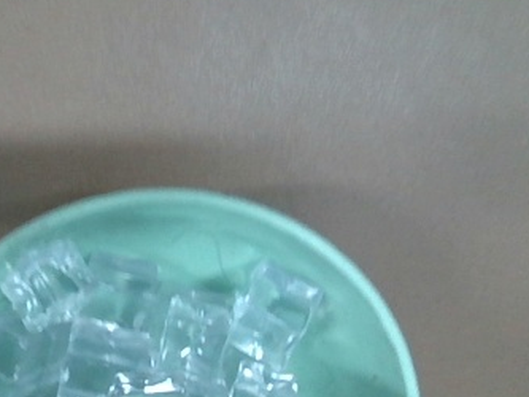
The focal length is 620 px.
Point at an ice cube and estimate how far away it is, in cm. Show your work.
Location: (10, 356)
Endpoints: (8, 385), (23, 323)
Apparent span = sqrt((23 - 8)**2 + (385 - 323)**2) = 64 px
Physical span ~ 1.9 cm
Depth = focal length * physical span / apparent span = 620 * 1.9 / 64 = 18.4 cm
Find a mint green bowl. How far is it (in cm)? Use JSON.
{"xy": [204, 237], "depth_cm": 18.9}
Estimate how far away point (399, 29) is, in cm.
19.3
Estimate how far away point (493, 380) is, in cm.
21.6
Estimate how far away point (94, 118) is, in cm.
19.6
